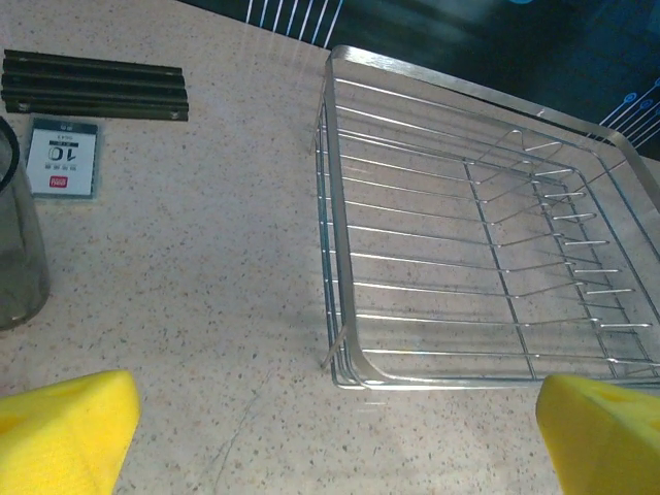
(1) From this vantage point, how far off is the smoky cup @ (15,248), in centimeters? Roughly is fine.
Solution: Somewhere near 20 cm.
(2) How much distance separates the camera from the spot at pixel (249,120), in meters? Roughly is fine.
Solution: Estimated at 0.44 m.
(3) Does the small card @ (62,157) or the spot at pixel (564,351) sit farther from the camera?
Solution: The spot at pixel (564,351) is the farther one.
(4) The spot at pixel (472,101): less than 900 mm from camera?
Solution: Yep
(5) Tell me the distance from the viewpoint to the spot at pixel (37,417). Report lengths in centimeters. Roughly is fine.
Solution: About 7 cm.
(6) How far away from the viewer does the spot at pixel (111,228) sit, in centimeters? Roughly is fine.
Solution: About 32 cm.
